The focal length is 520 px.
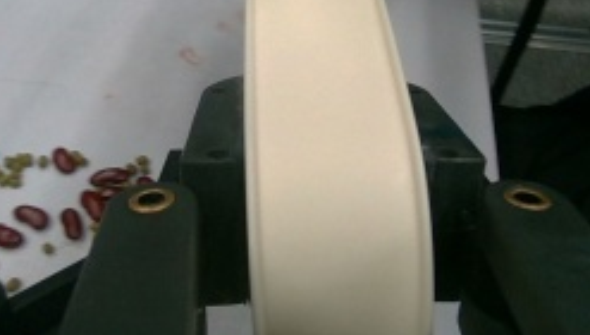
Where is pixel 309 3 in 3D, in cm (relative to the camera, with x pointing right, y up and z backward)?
(0.3, 3.1, -9.6)

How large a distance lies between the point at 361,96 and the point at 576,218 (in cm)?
3.6

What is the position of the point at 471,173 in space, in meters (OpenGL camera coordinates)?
(0.028, -0.001, -0.084)

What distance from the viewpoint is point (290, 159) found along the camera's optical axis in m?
0.077

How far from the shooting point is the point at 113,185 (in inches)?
8.64

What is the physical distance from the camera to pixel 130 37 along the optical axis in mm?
278

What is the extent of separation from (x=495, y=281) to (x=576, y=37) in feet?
4.923

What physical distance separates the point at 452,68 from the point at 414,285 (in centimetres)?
21.3

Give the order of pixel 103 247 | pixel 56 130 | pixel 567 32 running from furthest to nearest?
pixel 567 32 → pixel 56 130 → pixel 103 247

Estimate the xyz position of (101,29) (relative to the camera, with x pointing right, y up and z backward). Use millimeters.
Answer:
(-107, 76, -281)

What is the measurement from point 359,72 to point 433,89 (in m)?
0.181

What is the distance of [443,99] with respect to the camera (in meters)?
0.252

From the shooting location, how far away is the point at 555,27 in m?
1.376

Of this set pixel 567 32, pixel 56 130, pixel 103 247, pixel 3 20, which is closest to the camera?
pixel 103 247

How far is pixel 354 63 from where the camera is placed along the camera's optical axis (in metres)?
0.087

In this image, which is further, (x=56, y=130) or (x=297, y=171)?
(x=56, y=130)

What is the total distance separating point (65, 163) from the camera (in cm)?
22.7

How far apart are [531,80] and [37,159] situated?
1241 millimetres

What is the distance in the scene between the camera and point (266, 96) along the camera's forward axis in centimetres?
8.3

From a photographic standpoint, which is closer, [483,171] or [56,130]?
[483,171]

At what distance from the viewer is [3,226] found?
0.206 metres

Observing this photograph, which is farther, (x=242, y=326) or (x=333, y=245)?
(x=242, y=326)

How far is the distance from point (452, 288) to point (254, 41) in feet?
0.178
